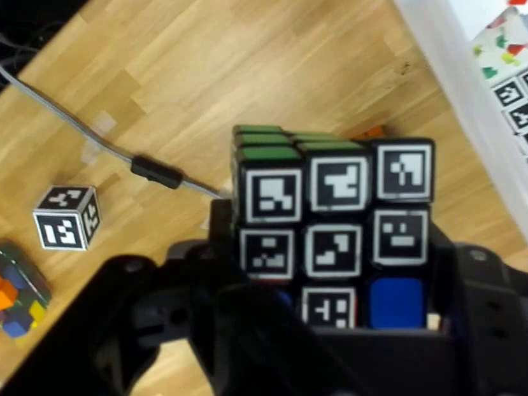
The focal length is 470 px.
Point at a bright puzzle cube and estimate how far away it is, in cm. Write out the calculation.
Position in the image: (334, 194)
Edges: (234, 224), (428, 230)
Span in the image = sqrt((428 - 234)**2 + (230 - 224)**2) = 194 px
Physical span ~ 5.6 cm
Depth = focal length * physical span / span in the image = 470 * 5.6 / 194 = 13.6 cm
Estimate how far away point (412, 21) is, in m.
0.181
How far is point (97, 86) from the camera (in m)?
0.506
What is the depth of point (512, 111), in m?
0.330
